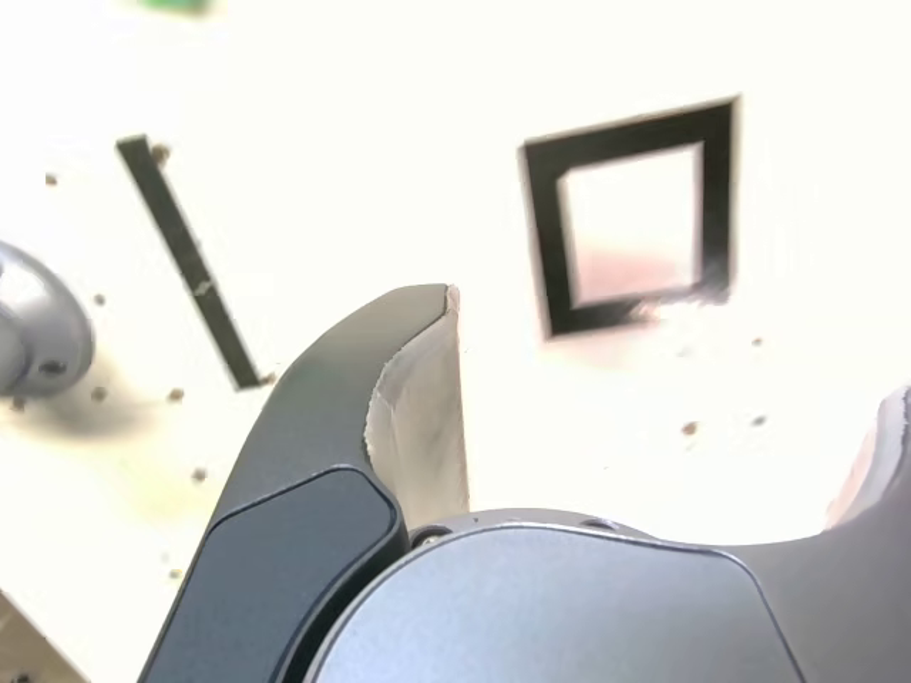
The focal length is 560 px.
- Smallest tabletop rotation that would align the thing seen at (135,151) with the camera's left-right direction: 77°
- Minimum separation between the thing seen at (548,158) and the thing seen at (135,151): 6.8 inches
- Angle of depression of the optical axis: 60°
